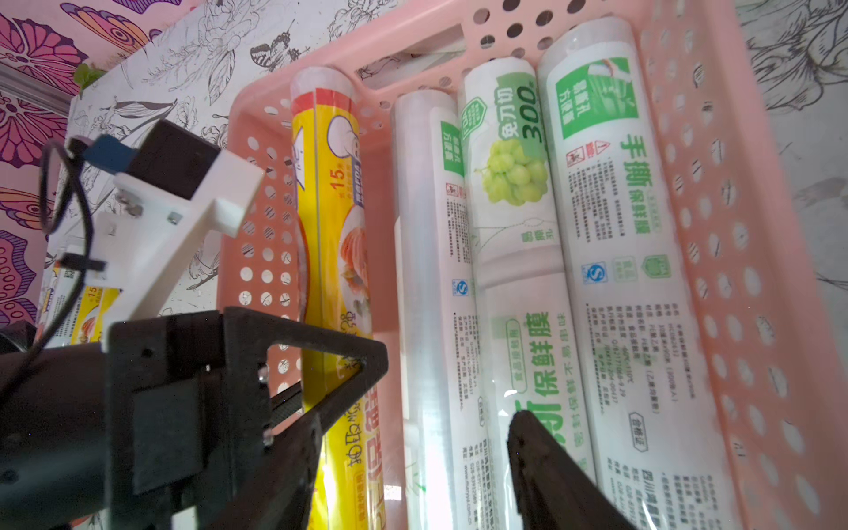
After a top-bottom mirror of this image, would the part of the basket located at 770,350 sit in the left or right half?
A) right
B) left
A)
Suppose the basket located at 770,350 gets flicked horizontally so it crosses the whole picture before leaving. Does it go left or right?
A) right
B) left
B)
